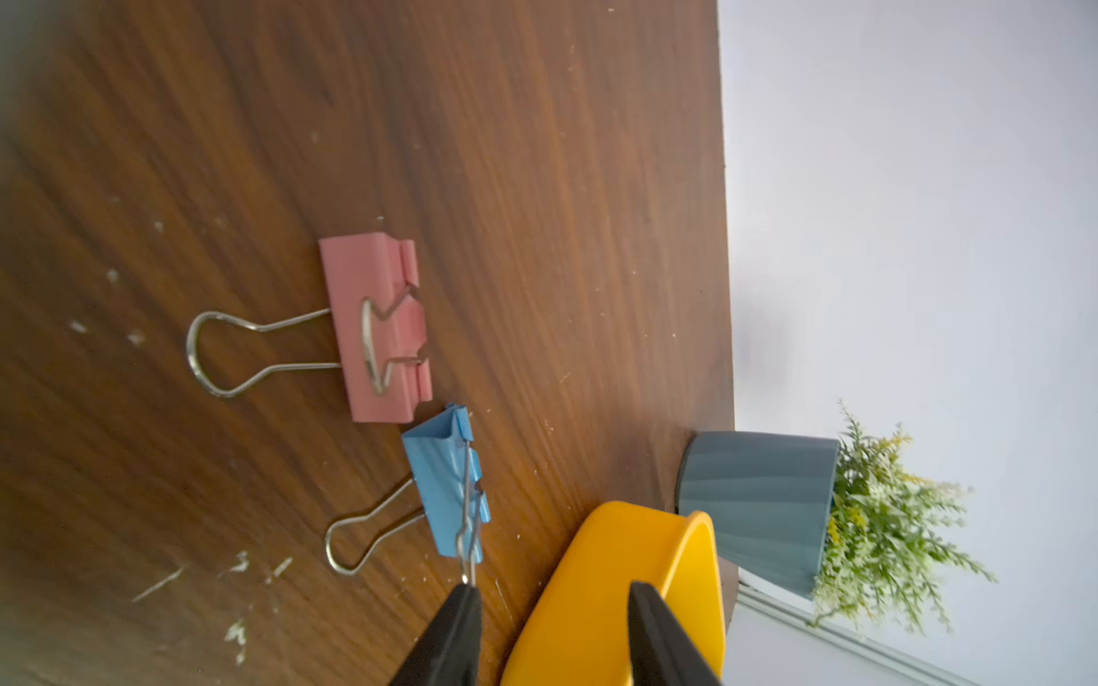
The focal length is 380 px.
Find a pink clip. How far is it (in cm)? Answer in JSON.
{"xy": [372, 272], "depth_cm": 10.8}
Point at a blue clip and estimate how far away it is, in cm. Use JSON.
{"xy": [436, 441], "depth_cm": 13.3}
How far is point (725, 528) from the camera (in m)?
0.345
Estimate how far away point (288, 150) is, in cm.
10.4
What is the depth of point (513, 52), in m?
0.163
